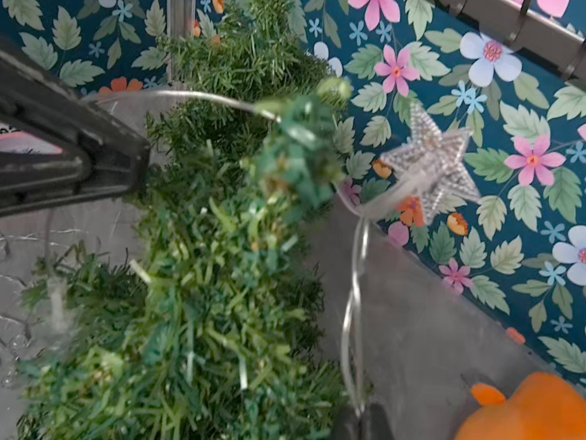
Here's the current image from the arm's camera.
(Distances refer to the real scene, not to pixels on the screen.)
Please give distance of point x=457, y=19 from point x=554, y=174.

Around 23.3 cm, point to point.

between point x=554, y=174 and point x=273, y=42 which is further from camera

Point x=554, y=174 is further away.

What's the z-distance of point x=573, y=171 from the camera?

I'd say 47.9 cm.

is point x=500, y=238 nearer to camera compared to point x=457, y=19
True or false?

False.

